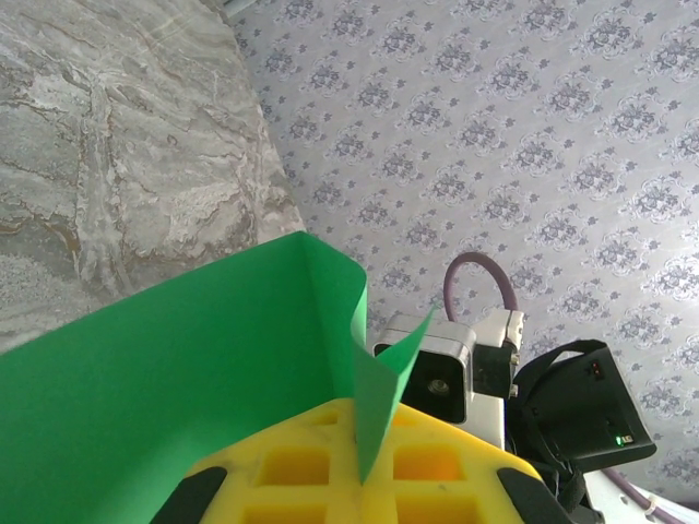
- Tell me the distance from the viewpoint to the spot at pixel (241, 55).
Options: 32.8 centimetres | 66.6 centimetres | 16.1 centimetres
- 66.6 centimetres
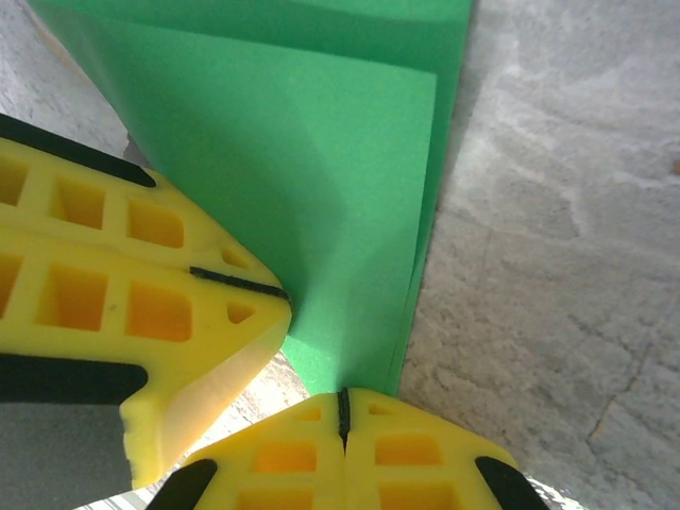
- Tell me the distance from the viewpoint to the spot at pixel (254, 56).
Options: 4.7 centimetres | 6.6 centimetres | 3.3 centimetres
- 6.6 centimetres
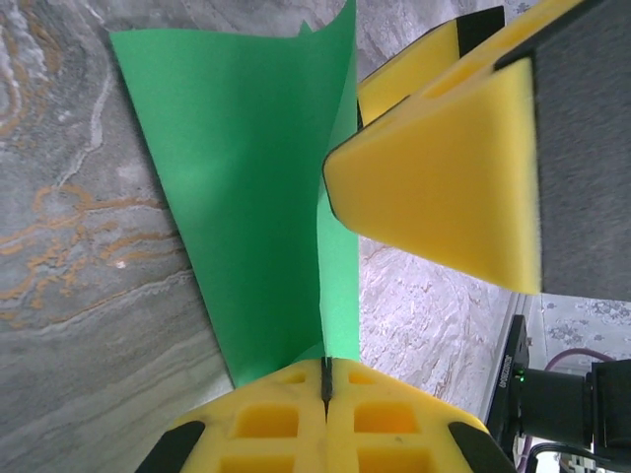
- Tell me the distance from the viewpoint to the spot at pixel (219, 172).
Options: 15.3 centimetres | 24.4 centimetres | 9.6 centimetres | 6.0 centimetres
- 9.6 centimetres
